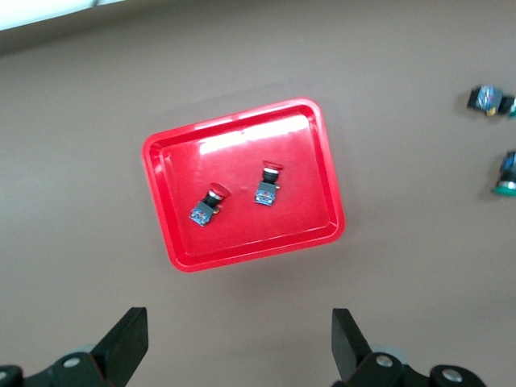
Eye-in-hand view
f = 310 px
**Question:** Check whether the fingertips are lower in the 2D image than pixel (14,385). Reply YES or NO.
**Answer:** NO

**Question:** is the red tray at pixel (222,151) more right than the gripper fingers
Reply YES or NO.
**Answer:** NO

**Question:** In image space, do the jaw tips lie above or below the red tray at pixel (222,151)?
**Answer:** below

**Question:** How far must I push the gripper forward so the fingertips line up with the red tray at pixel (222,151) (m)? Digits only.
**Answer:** 0.432

